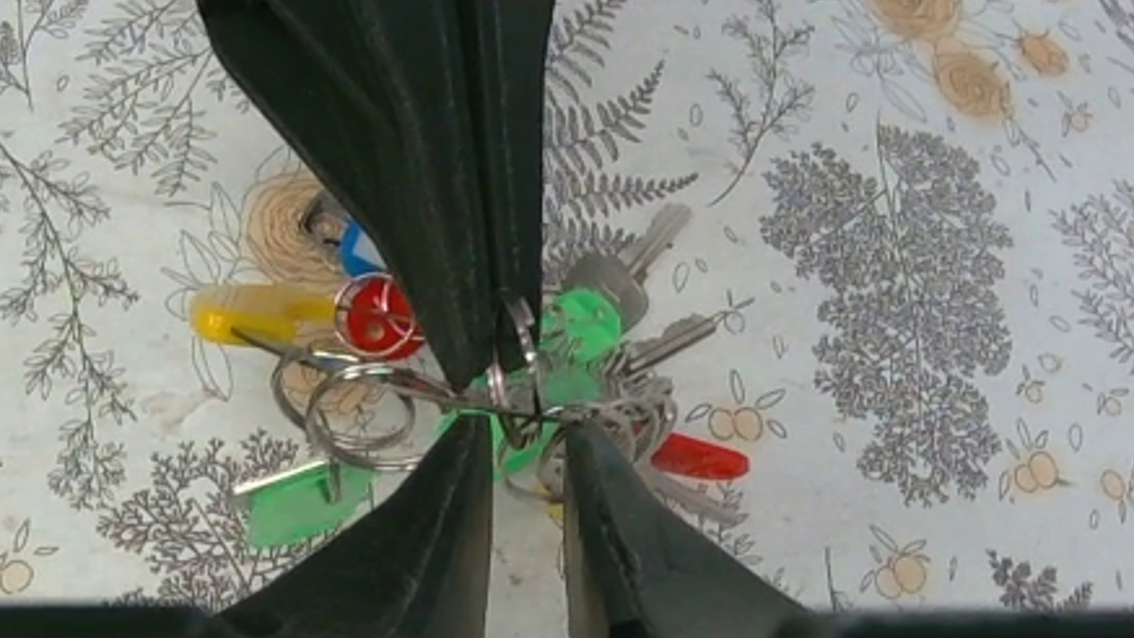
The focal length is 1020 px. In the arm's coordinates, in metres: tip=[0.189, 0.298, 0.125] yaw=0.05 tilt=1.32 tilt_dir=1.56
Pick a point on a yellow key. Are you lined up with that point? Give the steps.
Yellow key: pixel (229, 312)
Going straight down, the gripper lands at: (433, 587)
Gap right in the picture: about -0.059 m
Gap up in the picture: about 0.070 m
Picture right, in the arm's axes = (cos(yaw), sin(yaw)) = (cos(0.05), sin(0.05)) = (0.999, 0.050)
Picture up, in the arm's axes = (-sin(yaw), cos(yaw)) = (-0.050, 0.999)
Move = gap right * picture right + gap up * picture up = -0.059 * (0.999, 0.050) + 0.070 * (-0.050, 0.999) = (-0.062, 0.067) m
Target = tip + move = (0.189, 0.298) + (-0.062, 0.067) = (0.127, 0.365) m
Distance to move = sqrt((-0.062)^2 + 0.067^2) = 0.091 m
Lined up (within 0.02 m)? 0.091 >= 0.02, so no
